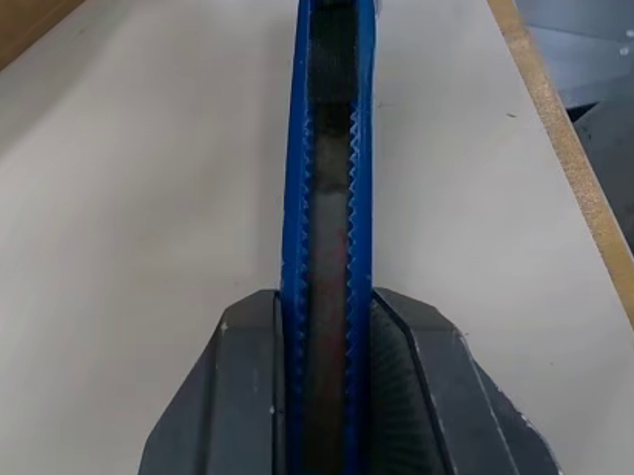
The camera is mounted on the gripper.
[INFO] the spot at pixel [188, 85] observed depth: 14.5 cm.
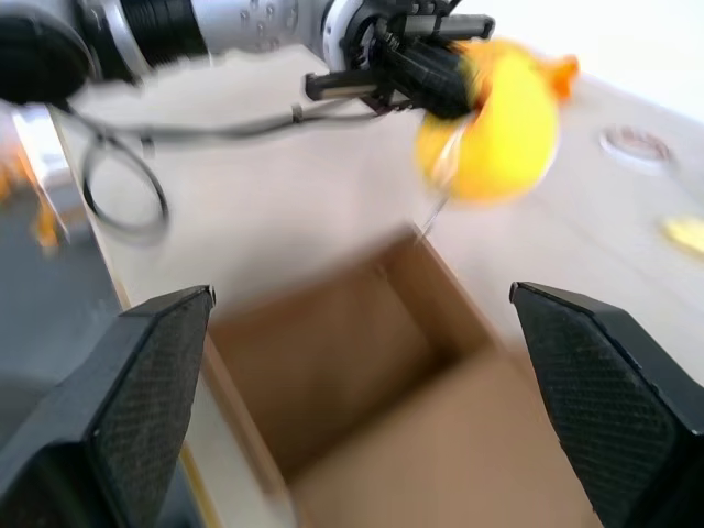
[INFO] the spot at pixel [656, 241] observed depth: 44.1 cm.
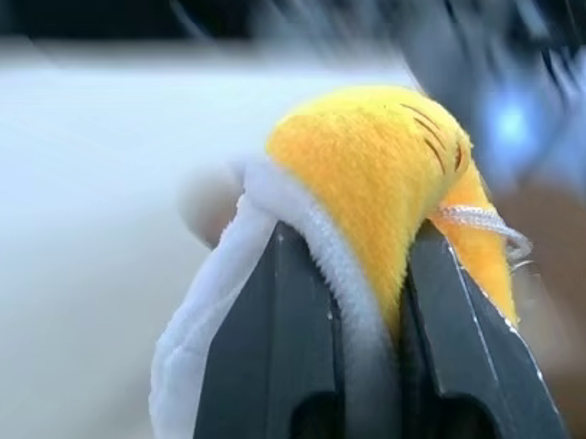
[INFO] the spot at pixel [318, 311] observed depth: 6.6 cm.
